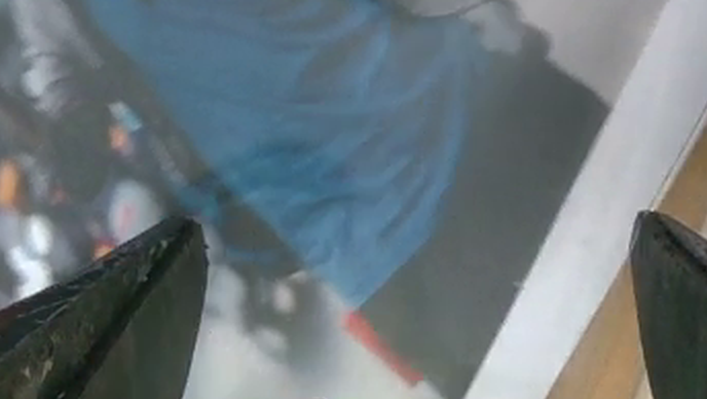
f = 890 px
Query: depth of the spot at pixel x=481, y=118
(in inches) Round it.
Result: I'd estimate 7 in.
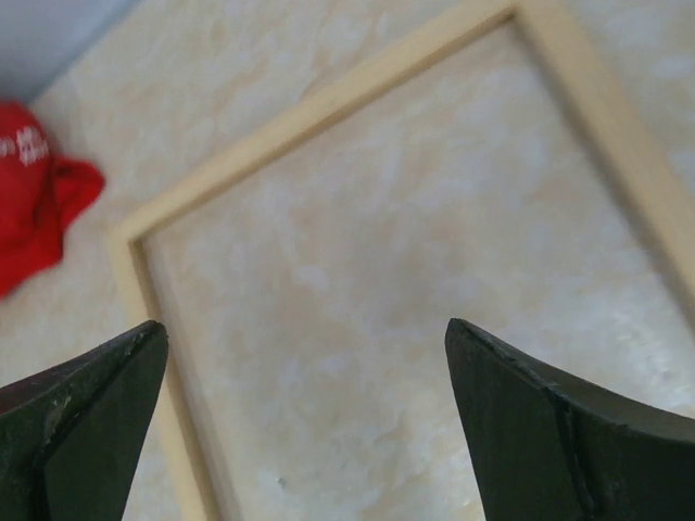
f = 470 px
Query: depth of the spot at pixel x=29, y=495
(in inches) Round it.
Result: I'd estimate 3 in.
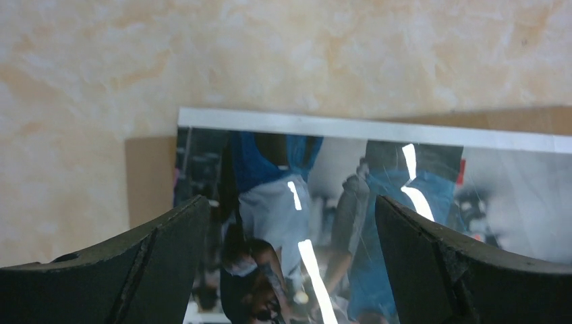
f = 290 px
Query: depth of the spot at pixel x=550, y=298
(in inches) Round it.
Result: I'd estimate 2 in.
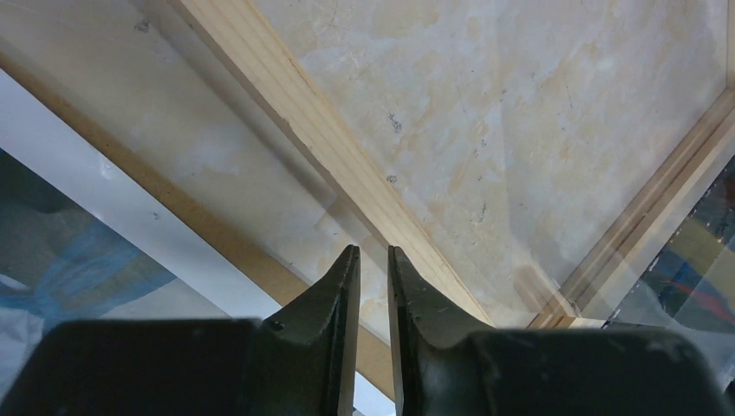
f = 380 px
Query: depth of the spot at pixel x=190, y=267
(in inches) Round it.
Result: I'd estimate 5 in.
